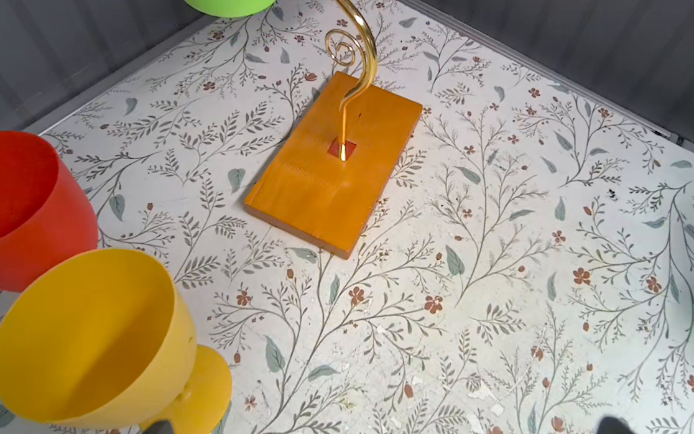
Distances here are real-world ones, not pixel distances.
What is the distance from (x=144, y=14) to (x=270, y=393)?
48.4 centimetres

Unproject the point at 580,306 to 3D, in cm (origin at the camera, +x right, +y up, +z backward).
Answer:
(23.8, -8.4, -40.6)

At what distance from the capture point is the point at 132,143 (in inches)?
19.48

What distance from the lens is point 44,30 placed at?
490 mm

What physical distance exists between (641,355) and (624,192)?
0.185 meters

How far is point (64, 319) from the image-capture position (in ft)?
0.844

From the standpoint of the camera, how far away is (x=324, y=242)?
42.2 centimetres

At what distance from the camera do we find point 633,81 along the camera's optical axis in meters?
0.573

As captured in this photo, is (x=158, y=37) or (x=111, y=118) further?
(x=158, y=37)

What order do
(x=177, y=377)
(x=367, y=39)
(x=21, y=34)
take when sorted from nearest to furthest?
(x=177, y=377), (x=367, y=39), (x=21, y=34)

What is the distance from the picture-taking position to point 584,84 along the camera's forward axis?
0.624 meters

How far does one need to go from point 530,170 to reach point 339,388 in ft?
1.055

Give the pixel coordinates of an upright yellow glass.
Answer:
(89, 341)

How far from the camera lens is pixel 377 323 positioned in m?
0.397

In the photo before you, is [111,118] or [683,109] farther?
[683,109]

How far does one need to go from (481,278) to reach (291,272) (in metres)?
0.191

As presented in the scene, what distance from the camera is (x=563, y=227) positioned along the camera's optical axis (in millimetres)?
450

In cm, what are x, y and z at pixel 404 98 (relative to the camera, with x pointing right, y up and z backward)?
(7.4, 13.8, -51.3)
